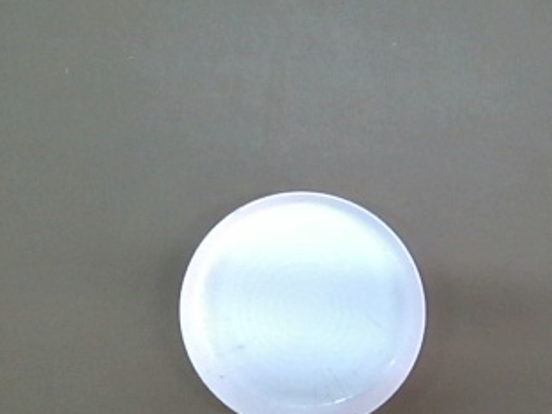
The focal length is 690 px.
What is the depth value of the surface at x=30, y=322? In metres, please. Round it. 0.55 metres.
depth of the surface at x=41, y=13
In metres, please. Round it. 0.54 metres.
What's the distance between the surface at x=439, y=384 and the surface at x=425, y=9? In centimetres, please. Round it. 28 centimetres.
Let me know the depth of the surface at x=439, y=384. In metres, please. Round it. 0.52 metres.
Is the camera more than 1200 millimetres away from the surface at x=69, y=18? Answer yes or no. No.
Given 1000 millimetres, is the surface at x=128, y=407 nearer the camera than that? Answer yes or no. Yes.
